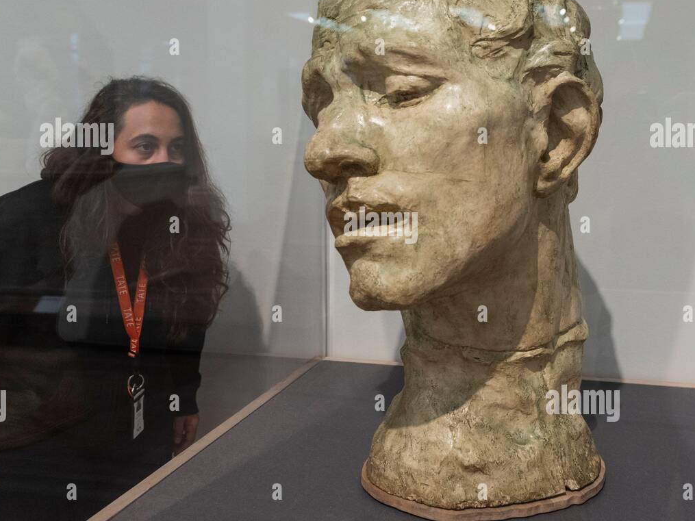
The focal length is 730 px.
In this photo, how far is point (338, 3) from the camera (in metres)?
1.90

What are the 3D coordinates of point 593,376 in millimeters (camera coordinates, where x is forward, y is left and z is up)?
(3266, -1109, -522)

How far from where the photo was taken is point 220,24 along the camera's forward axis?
112 inches

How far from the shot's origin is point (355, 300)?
1.90m

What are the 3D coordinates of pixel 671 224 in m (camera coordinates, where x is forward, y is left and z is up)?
(3.06, -1.38, 0.15)

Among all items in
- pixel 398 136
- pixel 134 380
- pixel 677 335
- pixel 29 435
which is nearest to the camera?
pixel 398 136

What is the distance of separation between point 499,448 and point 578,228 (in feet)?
4.71

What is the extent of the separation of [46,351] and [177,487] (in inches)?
22.8

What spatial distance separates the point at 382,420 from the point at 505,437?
22.1 inches

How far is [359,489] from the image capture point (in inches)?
88.4

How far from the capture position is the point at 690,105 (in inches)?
116

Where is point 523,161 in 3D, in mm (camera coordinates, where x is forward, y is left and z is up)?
(1875, -454, 255)

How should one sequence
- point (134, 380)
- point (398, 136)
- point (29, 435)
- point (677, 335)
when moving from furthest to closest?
point (677, 335)
point (134, 380)
point (29, 435)
point (398, 136)

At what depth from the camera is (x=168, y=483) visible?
2364 mm

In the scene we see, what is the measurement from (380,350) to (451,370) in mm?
1458

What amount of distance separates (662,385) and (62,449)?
2399 millimetres

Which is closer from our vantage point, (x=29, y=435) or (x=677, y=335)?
(x=29, y=435)

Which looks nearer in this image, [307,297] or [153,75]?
[153,75]

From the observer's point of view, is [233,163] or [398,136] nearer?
[398,136]

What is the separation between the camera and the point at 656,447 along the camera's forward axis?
2.49 metres

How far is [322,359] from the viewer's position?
12.0 feet

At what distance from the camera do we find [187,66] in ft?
8.77

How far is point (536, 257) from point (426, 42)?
0.69 meters
